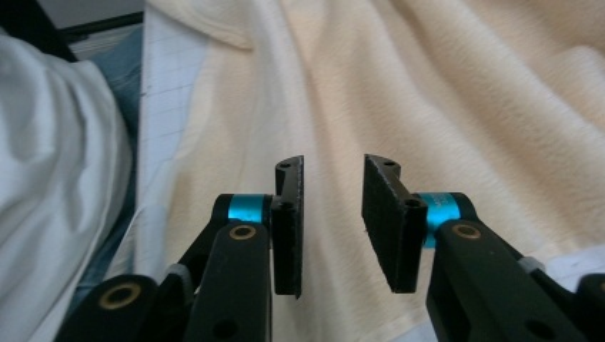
How far away does the towel at (427, 86) sit from the point where this was shot? Tell me briefly.
Answer: Looks like 19.4 cm.
what is distance of the spot at (356, 224) to the camera
Tell me briefly.
Answer: 15.8 cm, roughly.
Check which of the spot at (286, 270) and the spot at (294, 71) is farther from the camera. Answer in a sentence.
Answer: That's the spot at (294, 71).
Okay, how far behind the spot at (251, 232) does the spot at (314, 228) sit? Tell me briefly.
Answer: Close to 8.9 cm.
Could you check if the spot at (357, 218) is closer to the camera than 20 cm?
Answer: Yes.
How far into the scene is the spot at (527, 205), counting from the camera? Tell me briefly.
Answer: Looks like 15.4 cm.
